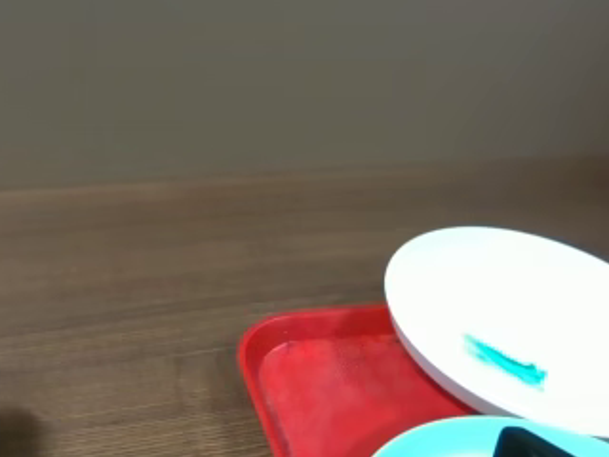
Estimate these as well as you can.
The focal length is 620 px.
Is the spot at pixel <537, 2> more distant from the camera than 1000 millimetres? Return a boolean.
False
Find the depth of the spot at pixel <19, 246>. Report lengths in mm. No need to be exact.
469
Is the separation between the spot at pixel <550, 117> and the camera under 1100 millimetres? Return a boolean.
True
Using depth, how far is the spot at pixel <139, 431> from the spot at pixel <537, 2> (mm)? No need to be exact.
594
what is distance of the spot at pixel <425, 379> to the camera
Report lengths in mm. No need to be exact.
391
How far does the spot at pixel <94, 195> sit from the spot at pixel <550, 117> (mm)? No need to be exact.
523
